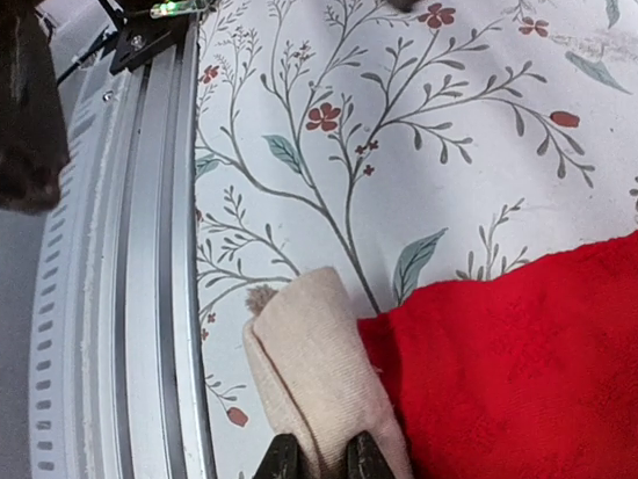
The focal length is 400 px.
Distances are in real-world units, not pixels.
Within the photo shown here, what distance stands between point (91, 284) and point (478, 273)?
176mm

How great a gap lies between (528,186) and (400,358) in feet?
0.229

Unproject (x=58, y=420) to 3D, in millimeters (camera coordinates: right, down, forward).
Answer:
(-130, 89, 153)

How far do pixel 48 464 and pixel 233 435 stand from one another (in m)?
0.122

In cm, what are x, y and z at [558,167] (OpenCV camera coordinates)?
(8.0, -2.4, 11.4)

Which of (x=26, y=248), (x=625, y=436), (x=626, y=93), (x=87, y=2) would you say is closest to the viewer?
(x=625, y=436)

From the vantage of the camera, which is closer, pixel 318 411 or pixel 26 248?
pixel 318 411

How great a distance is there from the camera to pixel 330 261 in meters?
0.134

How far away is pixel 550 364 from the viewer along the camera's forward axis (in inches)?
3.29

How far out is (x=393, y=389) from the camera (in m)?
0.099

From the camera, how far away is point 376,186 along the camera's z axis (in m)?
0.138

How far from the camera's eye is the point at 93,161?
0.220m

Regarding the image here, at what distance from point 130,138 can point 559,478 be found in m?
0.252

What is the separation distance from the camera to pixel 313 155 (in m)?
0.154

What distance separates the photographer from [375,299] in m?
0.123

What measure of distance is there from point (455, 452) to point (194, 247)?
0.125 metres

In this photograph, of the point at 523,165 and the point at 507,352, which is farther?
the point at 523,165

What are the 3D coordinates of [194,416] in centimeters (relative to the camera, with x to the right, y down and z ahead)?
(-4.6, 6.5, 13.0)

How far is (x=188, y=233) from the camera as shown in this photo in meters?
0.165

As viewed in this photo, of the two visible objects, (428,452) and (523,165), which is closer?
(428,452)

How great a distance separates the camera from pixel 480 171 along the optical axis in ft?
0.410

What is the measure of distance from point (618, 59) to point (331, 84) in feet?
0.416

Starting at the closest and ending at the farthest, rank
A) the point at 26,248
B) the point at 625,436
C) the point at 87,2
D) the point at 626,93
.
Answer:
1. the point at 625,436
2. the point at 626,93
3. the point at 26,248
4. the point at 87,2
